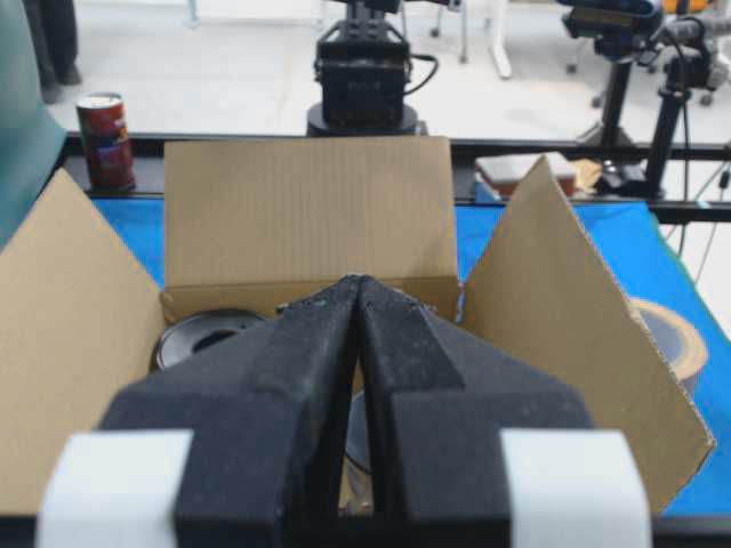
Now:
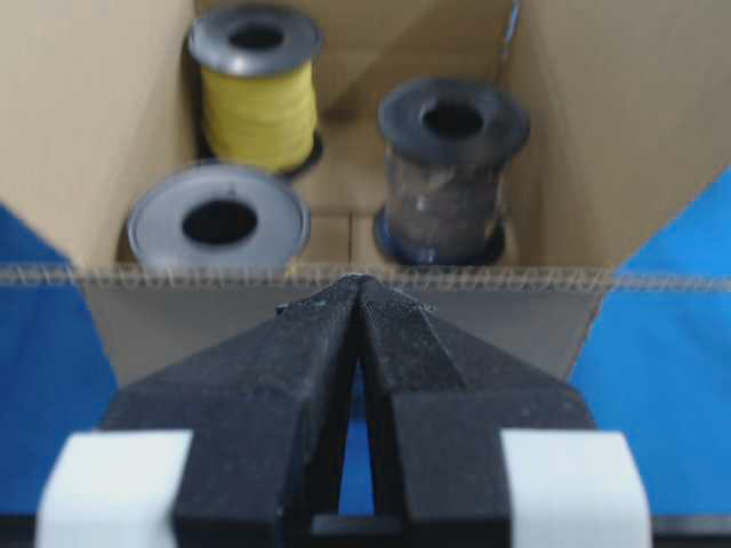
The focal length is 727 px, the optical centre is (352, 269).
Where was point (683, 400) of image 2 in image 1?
out of view
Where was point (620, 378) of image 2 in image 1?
out of view
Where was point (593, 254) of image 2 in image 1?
out of view
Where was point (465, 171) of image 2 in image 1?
hidden
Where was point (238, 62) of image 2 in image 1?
hidden
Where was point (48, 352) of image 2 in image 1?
out of view
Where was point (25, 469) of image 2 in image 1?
out of view
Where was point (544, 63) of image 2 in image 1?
hidden
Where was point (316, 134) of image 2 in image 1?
hidden
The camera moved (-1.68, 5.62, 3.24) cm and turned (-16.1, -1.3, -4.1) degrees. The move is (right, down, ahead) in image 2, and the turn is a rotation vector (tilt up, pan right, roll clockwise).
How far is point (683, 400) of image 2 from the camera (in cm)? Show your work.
In image 1: out of view, so can't triangulate
Depth ~ 36.5 cm
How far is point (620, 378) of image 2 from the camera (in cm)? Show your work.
In image 1: out of view, so can't triangulate
Depth ~ 37.3 cm
